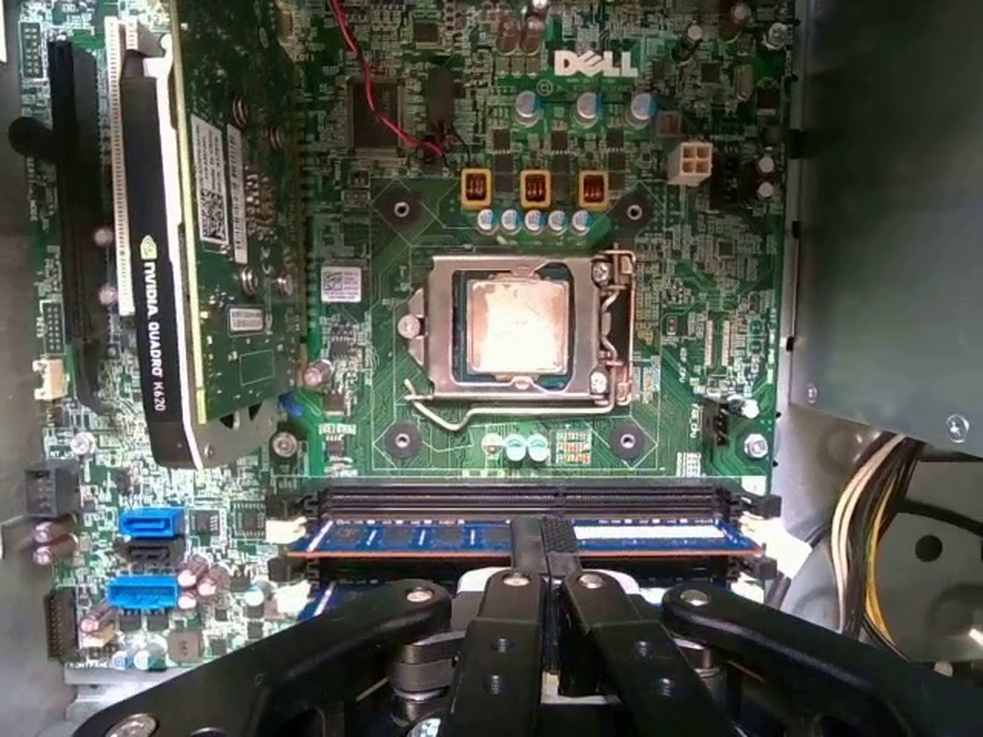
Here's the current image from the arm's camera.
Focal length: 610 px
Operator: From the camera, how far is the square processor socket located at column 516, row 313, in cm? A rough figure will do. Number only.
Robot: 19
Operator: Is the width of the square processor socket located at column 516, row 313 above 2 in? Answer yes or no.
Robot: No
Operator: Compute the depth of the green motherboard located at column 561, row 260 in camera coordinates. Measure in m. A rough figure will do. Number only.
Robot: 0.19
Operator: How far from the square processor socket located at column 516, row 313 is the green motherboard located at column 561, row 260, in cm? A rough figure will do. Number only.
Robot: 2
